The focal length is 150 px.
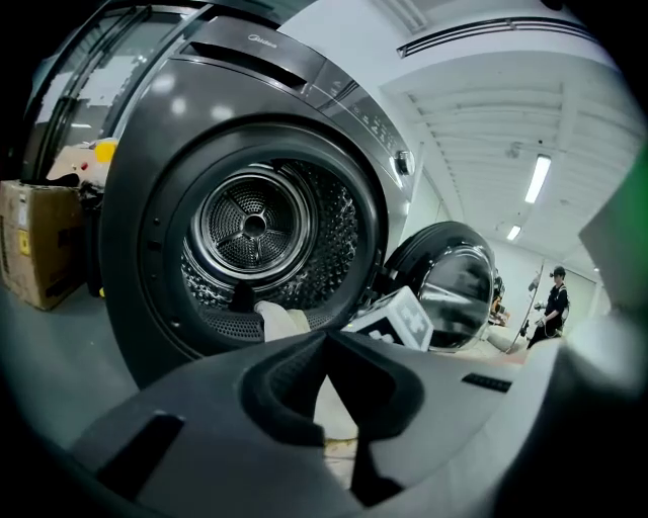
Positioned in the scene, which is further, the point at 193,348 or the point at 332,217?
the point at 332,217

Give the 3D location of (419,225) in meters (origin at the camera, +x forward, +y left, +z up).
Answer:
(2.600, -1.811, 0.633)

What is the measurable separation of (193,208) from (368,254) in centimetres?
35.5

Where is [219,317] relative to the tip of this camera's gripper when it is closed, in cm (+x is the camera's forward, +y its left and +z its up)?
(13.5, 20.6, -5.8)

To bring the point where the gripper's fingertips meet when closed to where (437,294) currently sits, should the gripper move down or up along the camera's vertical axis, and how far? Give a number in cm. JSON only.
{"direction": "down", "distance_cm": 3.9}

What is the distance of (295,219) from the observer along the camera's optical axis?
72.3cm

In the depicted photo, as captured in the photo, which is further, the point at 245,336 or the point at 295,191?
the point at 295,191

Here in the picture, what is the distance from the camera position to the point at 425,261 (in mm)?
335

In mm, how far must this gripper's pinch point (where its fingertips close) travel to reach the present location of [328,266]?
575

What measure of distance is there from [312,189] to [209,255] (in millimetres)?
534

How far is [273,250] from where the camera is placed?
2.315 ft

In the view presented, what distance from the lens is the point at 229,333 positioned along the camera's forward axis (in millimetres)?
237

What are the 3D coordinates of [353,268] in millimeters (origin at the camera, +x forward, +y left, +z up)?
(424, -83, -29)

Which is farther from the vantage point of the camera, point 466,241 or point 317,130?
point 466,241

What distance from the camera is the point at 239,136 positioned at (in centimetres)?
14.3

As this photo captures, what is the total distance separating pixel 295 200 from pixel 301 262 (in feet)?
1.00

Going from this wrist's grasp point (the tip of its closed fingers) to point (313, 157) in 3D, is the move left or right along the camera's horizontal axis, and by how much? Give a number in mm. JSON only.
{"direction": "left", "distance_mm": 25}

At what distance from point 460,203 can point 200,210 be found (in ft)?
16.75

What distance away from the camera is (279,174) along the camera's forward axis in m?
0.59

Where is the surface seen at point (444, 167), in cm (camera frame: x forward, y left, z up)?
(220.8, -229.9, 173.8)

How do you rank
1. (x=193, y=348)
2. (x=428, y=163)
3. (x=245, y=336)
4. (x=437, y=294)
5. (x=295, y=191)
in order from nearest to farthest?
(x=193, y=348) < (x=245, y=336) < (x=437, y=294) < (x=295, y=191) < (x=428, y=163)

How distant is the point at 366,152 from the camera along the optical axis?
9.36 inches

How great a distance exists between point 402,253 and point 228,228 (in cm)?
63.7

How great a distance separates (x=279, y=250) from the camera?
0.72m

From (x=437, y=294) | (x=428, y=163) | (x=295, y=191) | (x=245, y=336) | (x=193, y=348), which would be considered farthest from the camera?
(x=428, y=163)

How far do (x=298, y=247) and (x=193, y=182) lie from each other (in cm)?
61.3

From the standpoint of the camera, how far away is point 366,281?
390 mm
